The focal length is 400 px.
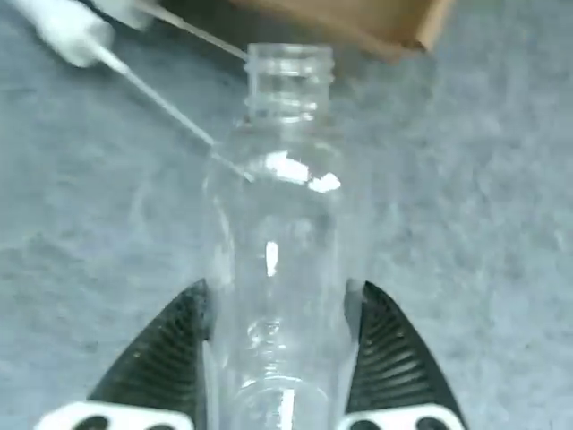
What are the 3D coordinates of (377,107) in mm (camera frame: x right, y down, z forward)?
(39, -52, 195)

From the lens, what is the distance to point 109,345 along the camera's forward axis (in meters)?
0.223

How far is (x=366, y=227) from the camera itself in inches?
8.18

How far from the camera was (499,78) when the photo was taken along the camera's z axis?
0.631 feet

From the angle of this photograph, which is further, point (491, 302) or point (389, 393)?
point (491, 302)

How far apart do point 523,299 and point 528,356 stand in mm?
34

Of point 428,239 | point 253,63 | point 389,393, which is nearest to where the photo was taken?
point 389,393

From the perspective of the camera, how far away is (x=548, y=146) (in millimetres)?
199

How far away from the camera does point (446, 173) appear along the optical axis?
7.91 inches

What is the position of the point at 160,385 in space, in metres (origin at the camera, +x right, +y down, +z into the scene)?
(-0.028, 0.035, 0.084)

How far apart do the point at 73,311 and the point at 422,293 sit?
0.187 metres

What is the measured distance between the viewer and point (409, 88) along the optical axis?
0.634 feet

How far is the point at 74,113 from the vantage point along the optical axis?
0.197 m

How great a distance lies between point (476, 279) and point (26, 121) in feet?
0.790

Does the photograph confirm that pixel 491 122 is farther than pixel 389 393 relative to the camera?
Yes

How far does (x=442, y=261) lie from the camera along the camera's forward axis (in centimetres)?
21.1

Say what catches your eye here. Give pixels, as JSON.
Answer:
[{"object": "uncapped bottle", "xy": [286, 178]}]

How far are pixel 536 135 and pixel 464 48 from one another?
56 millimetres
